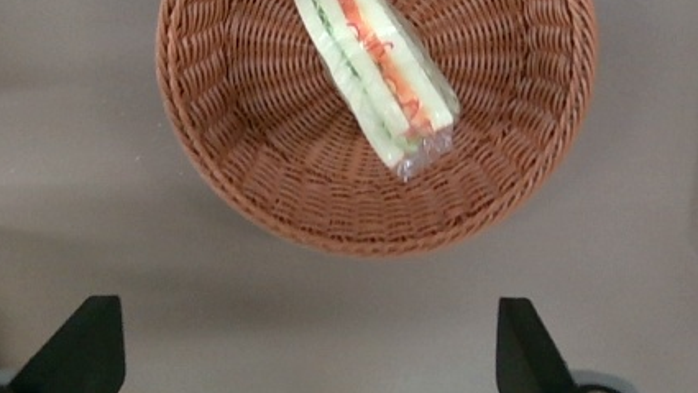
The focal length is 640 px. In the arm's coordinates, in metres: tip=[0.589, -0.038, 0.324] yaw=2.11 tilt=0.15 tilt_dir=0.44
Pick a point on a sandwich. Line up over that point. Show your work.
Sandwich: pixel (373, 63)
Going straight down, the gripper lands at: (345, 65)
Gap right in the image ≈ 0.017 m
Gap up in the image ≈ 0.004 m
Image right, in the arm's axes = (cos(yaw), sin(yaw)) = (cos(2.11), sin(2.11)) = (-0.513, 0.858)
Image up, in the arm's axes = (-sin(yaw), cos(yaw)) = (-0.858, -0.513)
Move = gap right * image right + gap up * image up = 0.017 * (-0.513, 0.858) + 0.004 * (-0.858, -0.513) = (-0.012, 0.013) m
Goal = tip + move = (0.589, -0.038) + (-0.012, 0.013) = (0.577, -0.025) m
Length of the move = sqrt((-0.012)^2 + 0.013^2) = 0.018 m
Lined up before the move (within 0.02 m)? 0.018 < 0.02, so yes
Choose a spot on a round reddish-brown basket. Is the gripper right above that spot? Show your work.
Round reddish-brown basket: pixel (219, 110)
Going straight down, the gripper lands at: (345, 65)
Gap right in the image ≈ -0.094 m
Gap up in the image ≈ -0.051 m
Image right, in the arm's axes = (cos(yaw), sin(yaw)) = (cos(2.11), sin(2.11)) = (-0.513, 0.858)
Image up, in the arm's axes = (-sin(yaw), cos(yaw)) = (-0.858, -0.513)
Move = gap right * image right + gap up * image up = -0.094 * (-0.513, 0.858) + (-0.051) * (-0.858, -0.513) = (0.092, -0.054) m
Goal = tip + move = (0.589, -0.038) + (0.092, -0.054) = (0.681, -0.092) m
Length of the move = sqrt(0.092^2 + (-0.054)^2) = 0.107 m
Lined up (within 0.02 m)? 0.107 >= 0.02, so no
